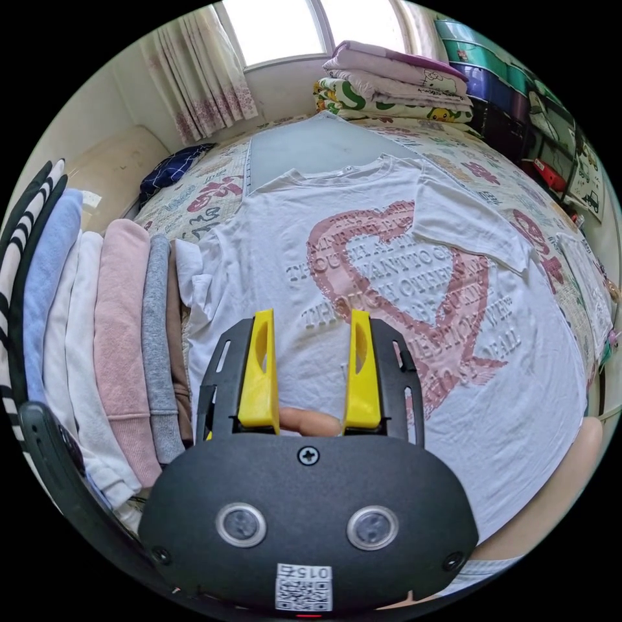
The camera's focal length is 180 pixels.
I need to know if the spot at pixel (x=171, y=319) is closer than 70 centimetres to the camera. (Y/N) Y.
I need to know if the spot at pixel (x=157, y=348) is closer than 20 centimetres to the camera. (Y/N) N.
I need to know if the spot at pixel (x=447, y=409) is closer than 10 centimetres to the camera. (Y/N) N.
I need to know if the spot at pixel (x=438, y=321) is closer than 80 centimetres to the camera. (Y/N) Y.
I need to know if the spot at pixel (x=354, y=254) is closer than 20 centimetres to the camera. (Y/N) N.
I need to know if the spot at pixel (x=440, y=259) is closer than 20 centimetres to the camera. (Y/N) N.
